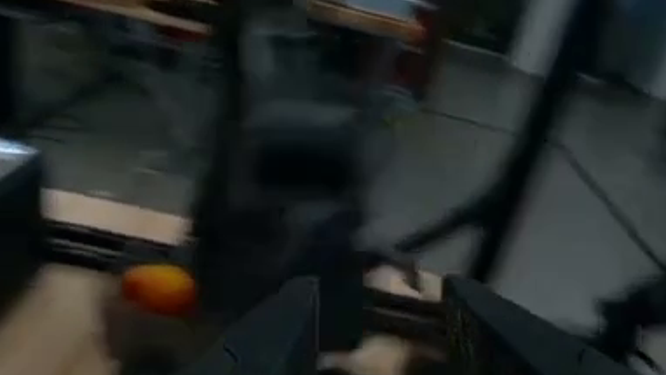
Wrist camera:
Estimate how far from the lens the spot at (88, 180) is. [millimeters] 2720 mm
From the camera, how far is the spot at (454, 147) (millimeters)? 4455 mm
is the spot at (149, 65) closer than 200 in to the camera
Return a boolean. true
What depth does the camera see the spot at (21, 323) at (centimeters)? 66.8 cm
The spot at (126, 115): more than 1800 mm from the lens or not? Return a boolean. true
